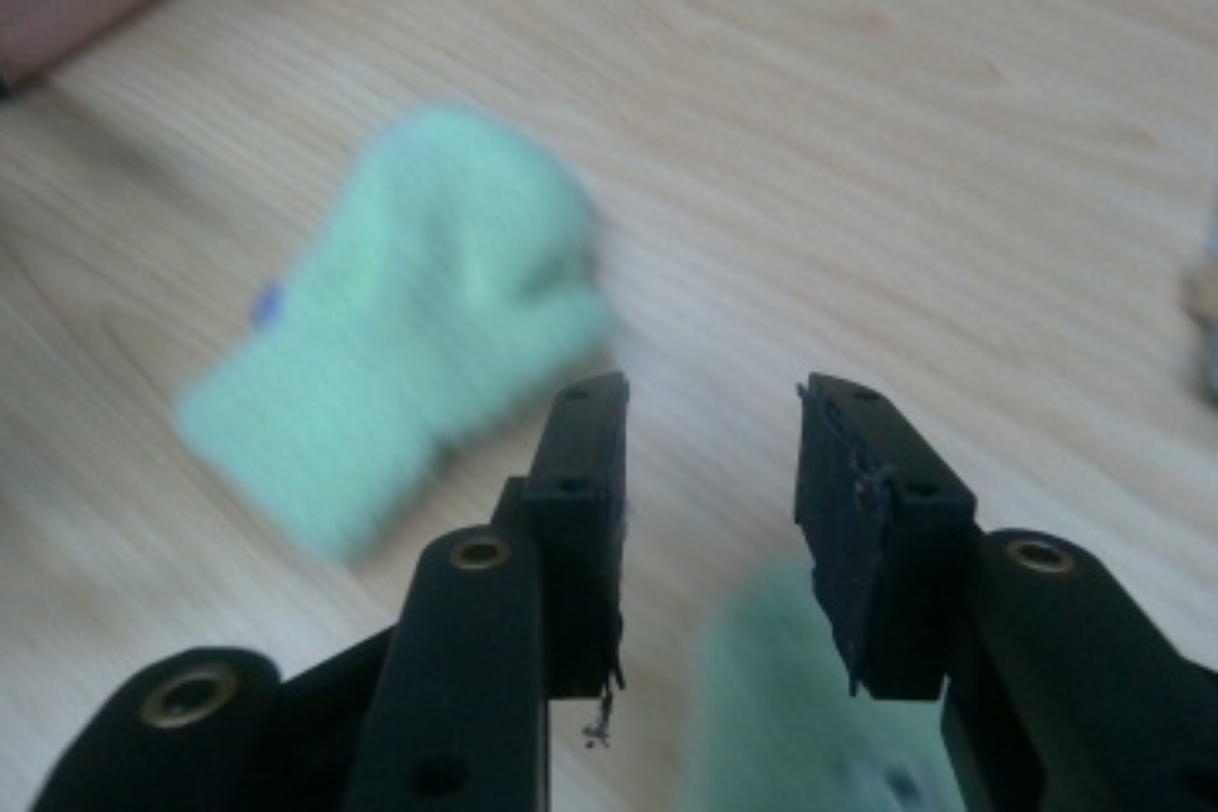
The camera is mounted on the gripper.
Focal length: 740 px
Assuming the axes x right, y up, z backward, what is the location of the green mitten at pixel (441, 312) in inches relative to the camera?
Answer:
(-1.8, 0.9, -6.7)
